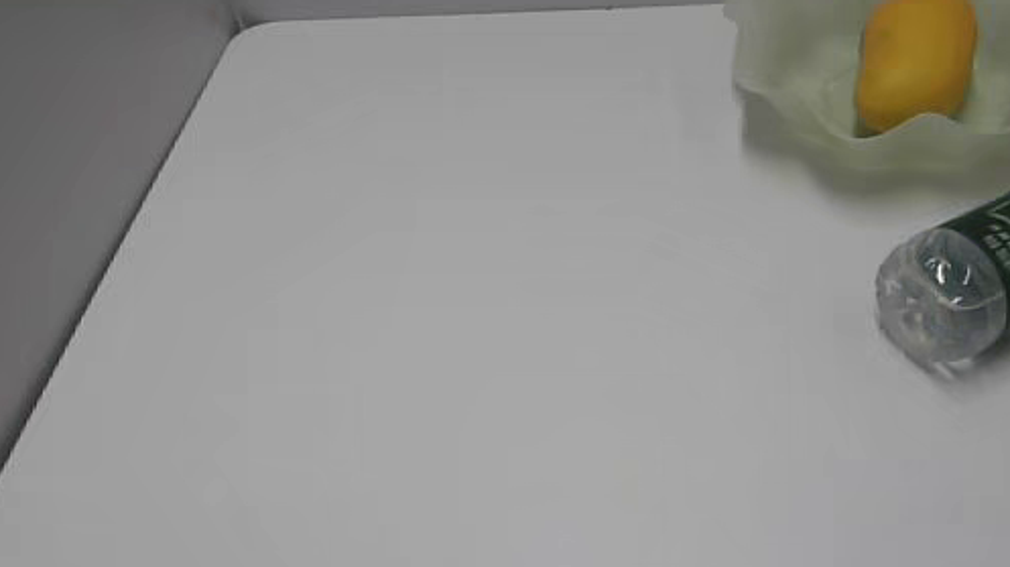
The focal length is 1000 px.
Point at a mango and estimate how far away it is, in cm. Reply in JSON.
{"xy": [919, 35], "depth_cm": 54.1}
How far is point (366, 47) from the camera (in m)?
0.67
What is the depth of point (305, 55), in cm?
66.1
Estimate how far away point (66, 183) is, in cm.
50.0
